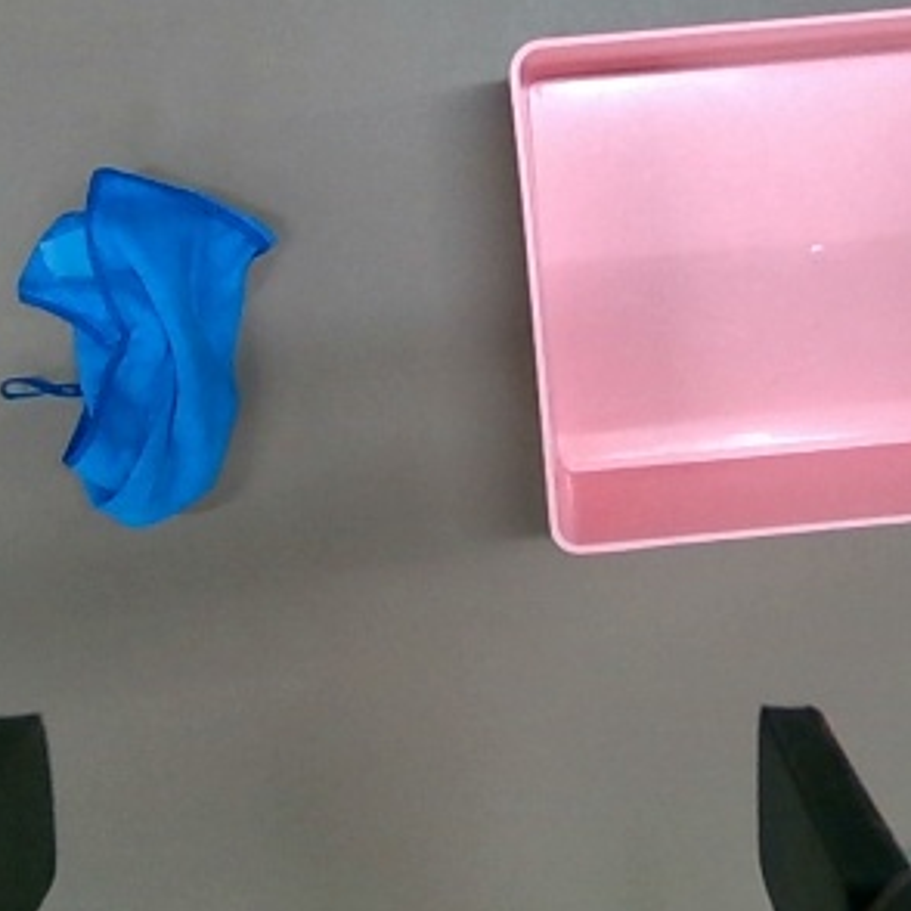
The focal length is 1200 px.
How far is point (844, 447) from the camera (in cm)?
66.5
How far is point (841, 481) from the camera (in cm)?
62.3
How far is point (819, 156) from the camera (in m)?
0.646
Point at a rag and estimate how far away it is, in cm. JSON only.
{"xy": [147, 339], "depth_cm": 63.6}
